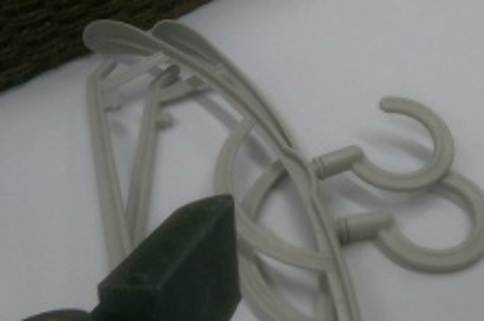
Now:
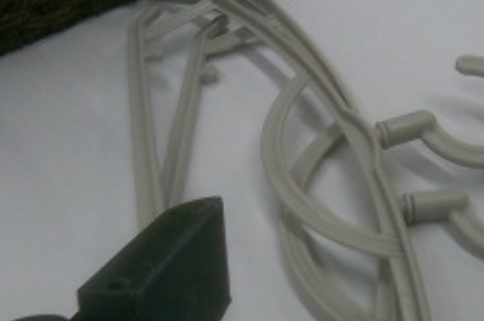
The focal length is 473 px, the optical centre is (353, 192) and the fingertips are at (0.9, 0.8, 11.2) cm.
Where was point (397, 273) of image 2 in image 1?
[333, 284]
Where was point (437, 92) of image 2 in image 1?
[364, 128]
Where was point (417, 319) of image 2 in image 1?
out of view
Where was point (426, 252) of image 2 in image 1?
[358, 266]
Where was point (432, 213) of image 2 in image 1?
[363, 232]
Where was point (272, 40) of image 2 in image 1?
[220, 87]
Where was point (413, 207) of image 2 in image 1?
[346, 228]
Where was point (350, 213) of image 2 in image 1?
[293, 237]
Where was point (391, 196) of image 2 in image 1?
[326, 219]
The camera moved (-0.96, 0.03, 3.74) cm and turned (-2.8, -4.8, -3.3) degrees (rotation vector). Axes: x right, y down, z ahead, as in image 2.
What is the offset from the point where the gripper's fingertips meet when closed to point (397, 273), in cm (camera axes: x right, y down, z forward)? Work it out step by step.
Same point in image 1: (333, 284)
Lens distortion: small
Without the rotation = (333, 284) rotated by (2.8, 4.8, 3.3) degrees = (368, 260)
Shift in x = 368 - 397 = -29 px
Pixels from centre = 368 - 353 = 15 px
Depth = (focal length * move right - pixels from centre * move ahead) / shift = (473 * (-0.96) - 15 * 3.74) / (-29) = (-454.08 - 56.1) / (-29) = -510.18 / (-29) = 17.6 cm
Right of the camera = (x - centre x) * depth / focal length = (397 - 353) * 17.6 / 473 = 1.6 cm
Down from the camera = (y - centre y) * depth / focal length = (273 - 192) * 17.6 / 473 = 3.0 cm
Offset = (right, down, depth) - fingertips = (1.6, 3.0, 17.6) - (0.9, 0.8, 11.2) = (0.7, 2.2, 6.4) cm
If I closed now, would that point be between the fingertips? no
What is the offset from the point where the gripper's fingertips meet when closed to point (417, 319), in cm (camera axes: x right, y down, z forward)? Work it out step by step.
Same point in image 1: out of view, so can't triangulate
Estimated depth ~ 16.9 cm
Right of the camera = (x - centre x) * depth / focal length = (417 - 353) * 16.9 / 473 = 2.3 cm
Down from the camera = (y - centre y) * depth / focal length = (319 - 192) * 16.9 / 473 = 4.5 cm
Offset = (right, down, depth) - fingertips = (2.3, 4.5, 16.9) - (0.9, 0.8, 11.2) = (1.4, 3.7, 5.7) cm
If I closed now, would that point be between the fingertips? no
